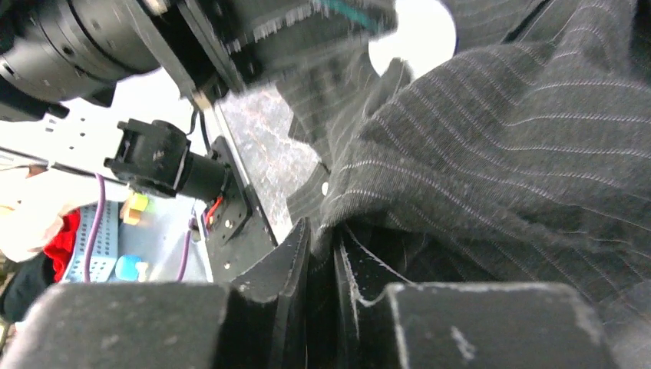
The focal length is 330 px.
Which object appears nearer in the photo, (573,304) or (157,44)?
(573,304)

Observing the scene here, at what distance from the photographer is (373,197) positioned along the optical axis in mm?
111

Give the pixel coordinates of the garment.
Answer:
[499, 154]

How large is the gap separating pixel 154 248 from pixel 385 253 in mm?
580

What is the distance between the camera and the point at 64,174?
2.282 ft

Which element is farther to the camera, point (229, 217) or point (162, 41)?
point (229, 217)

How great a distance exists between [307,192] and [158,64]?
0.21 m

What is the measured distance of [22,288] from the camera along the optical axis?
65.6 centimetres

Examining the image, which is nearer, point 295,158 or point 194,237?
point 295,158

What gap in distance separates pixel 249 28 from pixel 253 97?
1.269ft

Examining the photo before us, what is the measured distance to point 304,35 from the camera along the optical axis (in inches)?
6.28

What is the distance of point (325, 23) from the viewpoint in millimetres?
155

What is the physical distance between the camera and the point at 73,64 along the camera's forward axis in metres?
0.17

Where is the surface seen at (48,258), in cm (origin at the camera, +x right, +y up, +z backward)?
(-56.7, -15.0, -67.7)

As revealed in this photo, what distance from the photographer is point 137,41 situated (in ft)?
0.52

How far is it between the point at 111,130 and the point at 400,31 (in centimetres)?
35.9

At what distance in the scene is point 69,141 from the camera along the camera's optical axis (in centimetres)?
36.5

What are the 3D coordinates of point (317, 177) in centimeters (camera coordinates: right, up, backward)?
(-0.7, 0.9, -34.1)
